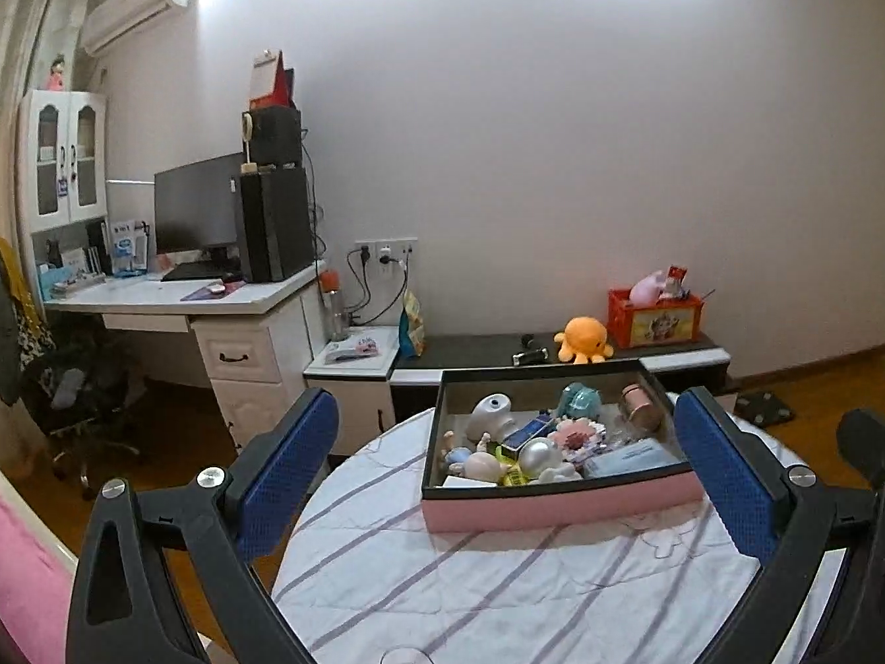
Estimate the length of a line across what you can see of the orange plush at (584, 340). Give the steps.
Physical size ≈ 15.9 cm
Edges: (560, 345), (606, 336)
Size in pixels = √((606 - 560)² + (345 - 336)²) = 47 px
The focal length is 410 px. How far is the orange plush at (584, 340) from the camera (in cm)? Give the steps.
Distance from the camera = focal length × physical size / size in pixels = 410 × 15.9 / 47 = 138.7 cm
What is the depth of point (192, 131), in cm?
136.2
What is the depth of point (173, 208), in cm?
127.3
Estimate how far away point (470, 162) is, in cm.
145.6
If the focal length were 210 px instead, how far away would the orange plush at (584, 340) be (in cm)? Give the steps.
Distance from the camera = focal length × physical size / size in pixels = 210 × 15.9 / 47 = 71.0 cm
